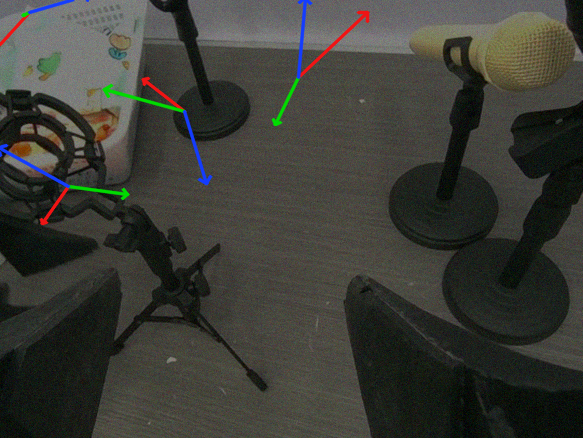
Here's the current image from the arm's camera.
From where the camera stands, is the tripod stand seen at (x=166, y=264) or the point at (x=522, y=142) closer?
point at (x=522, y=142)

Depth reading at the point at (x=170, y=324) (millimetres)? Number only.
487

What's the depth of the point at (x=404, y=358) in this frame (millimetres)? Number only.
99

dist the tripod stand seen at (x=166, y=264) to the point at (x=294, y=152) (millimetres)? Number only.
289

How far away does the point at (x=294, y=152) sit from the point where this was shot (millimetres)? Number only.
612

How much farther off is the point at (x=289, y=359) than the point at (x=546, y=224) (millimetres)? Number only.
88

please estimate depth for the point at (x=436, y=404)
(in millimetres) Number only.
84

